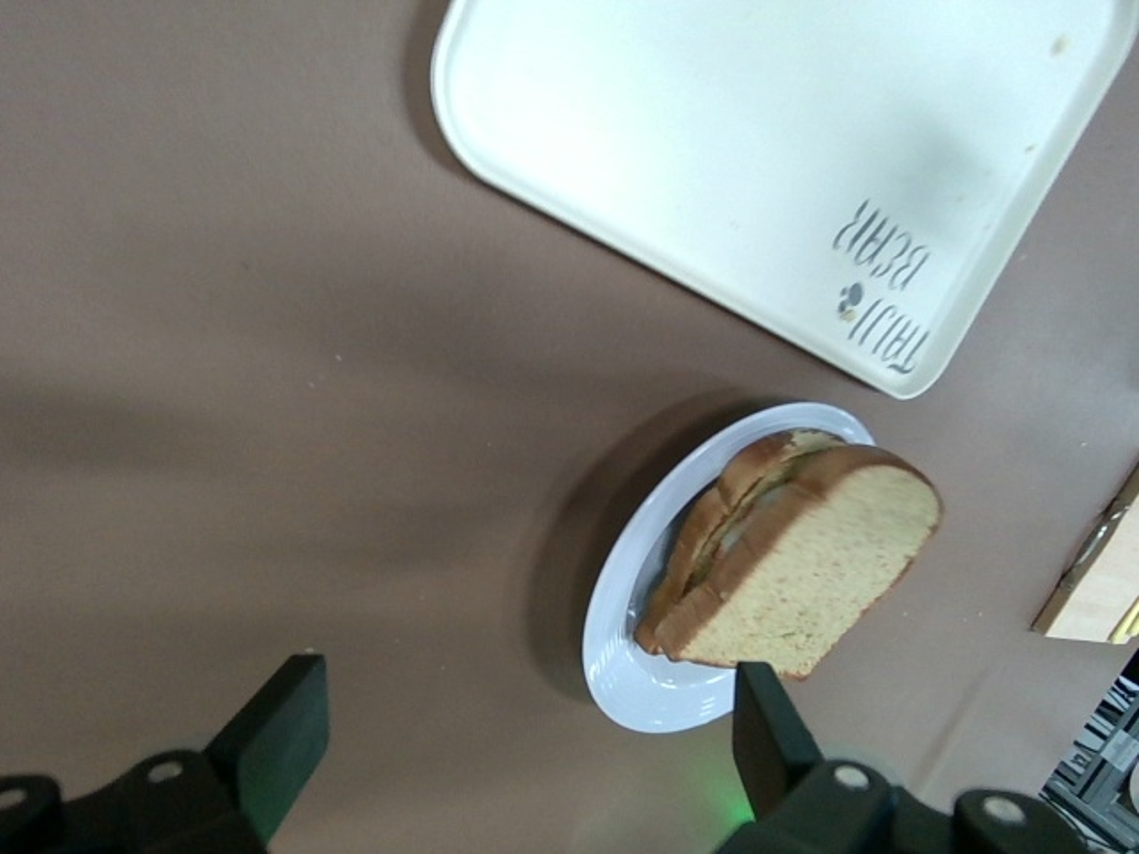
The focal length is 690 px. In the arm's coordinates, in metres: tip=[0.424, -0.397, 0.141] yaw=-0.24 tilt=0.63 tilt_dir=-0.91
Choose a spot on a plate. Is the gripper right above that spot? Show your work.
Plate: pixel (654, 694)
Going straight down, the gripper lands at: (365, 451)
Gap right in the image ≈ 0.135 m
Gap up in the image ≈ -0.190 m
Image right, in the arm's axes = (cos(yaw), sin(yaw)) = (cos(-0.24), sin(-0.24)) = (0.971, -0.238)
Image up, in the arm's axes = (-sin(yaw), cos(yaw)) = (0.238, 0.971)
Move = gap right · image right + gap up · image up = 0.135 · (0.971, -0.238) + (-0.190) · (0.238, 0.971) = (0.086, -0.217) m
New position = tip + move = (0.424, -0.397) + (0.086, -0.217) = (0.510, -0.614) m
Length of the move = √(0.086² + (-0.217)²) = 0.233 m
Lined up (within 0.02 m)? 0.233 ≥ 0.02, so no
